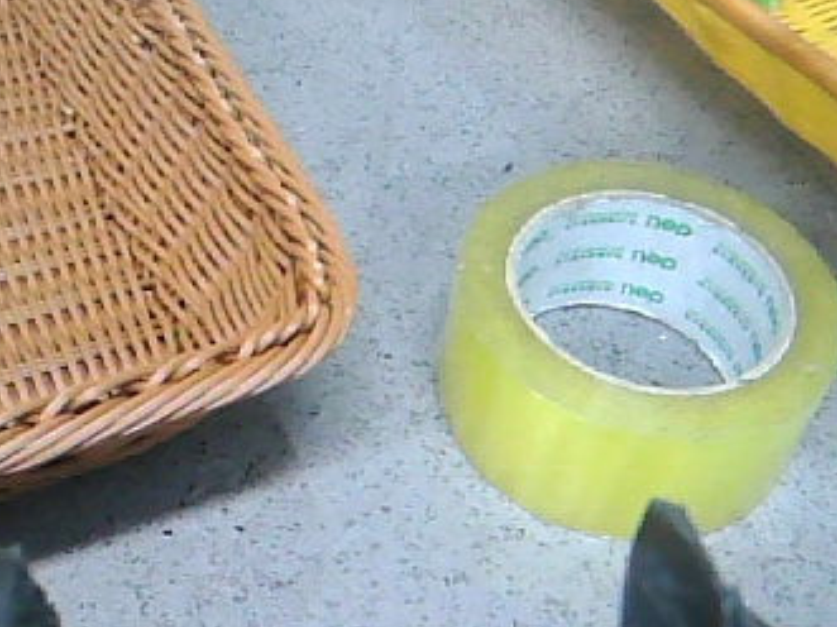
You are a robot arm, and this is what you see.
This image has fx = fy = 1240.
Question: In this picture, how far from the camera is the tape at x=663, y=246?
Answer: 38.9 cm

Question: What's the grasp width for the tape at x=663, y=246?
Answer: 10.1 cm

